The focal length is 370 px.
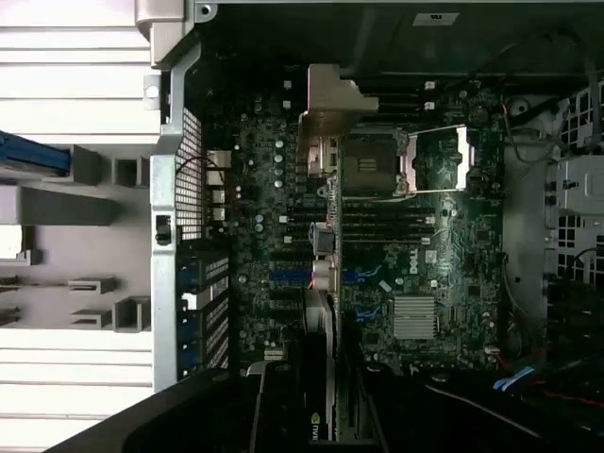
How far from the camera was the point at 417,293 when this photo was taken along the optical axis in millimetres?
389

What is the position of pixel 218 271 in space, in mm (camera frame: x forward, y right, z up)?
(341, -76, -37)

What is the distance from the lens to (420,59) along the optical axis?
0.348 metres

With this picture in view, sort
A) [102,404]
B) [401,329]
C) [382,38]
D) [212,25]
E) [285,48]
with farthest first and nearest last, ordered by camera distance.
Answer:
[102,404]
[401,329]
[285,48]
[382,38]
[212,25]

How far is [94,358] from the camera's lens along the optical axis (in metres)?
0.417

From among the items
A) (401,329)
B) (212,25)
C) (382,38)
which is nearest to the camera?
(212,25)

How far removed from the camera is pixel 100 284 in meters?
0.387

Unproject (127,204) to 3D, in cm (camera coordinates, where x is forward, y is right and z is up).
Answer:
(40.9, -19.1, 3.0)

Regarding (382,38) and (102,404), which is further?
(102,404)

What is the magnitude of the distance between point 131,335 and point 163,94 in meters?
0.280

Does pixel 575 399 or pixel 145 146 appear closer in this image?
pixel 575 399

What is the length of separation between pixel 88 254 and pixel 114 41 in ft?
0.784

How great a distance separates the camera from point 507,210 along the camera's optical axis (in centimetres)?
39.8

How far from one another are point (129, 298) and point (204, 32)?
28.0 cm

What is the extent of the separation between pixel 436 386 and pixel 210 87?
0.977 ft

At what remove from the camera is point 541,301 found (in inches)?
15.69

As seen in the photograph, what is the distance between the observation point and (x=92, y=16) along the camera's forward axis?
1.350 ft

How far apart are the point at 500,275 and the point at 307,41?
0.981 feet

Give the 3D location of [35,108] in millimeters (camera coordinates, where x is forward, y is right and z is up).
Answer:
(417, -302, 140)

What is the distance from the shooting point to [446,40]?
30.8 centimetres

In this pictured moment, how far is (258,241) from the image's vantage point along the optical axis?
1.287 feet

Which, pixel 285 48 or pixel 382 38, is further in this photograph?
pixel 285 48

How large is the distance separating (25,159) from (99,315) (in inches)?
6.62
